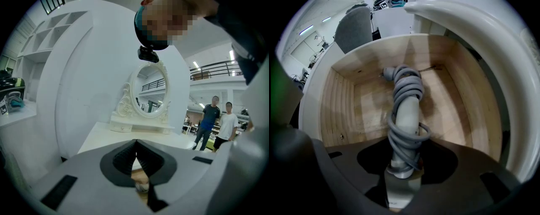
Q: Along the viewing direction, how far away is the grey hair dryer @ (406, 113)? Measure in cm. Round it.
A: 9
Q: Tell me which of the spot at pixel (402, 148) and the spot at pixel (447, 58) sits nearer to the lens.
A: spot at pixel (402, 148)
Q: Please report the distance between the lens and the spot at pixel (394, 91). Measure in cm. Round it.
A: 9
